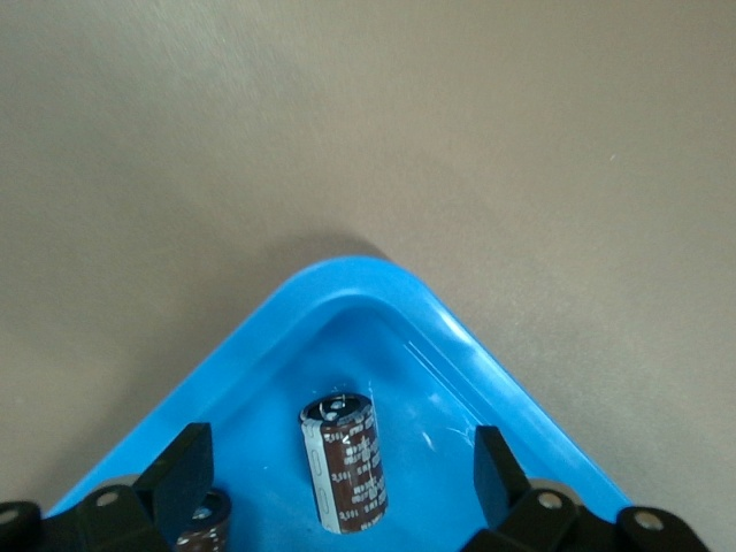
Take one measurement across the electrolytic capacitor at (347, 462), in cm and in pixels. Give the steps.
Actual size ≈ 2.9 cm
Edges: (310, 468), (380, 457)
Apparent size = √((380 - 310)² + (468 - 457)²) = 71 px
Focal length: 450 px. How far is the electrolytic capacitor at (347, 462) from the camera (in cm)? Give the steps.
Distance = focal length × actual size / apparent size = 450 × 2.9 / 71 = 18.4 cm
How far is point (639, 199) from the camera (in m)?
0.184
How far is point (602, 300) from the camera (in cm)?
19.0
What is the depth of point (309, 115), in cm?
17.5
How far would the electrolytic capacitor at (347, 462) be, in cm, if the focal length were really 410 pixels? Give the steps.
Distance = focal length × actual size / apparent size = 410 × 2.9 / 71 = 16.7 cm
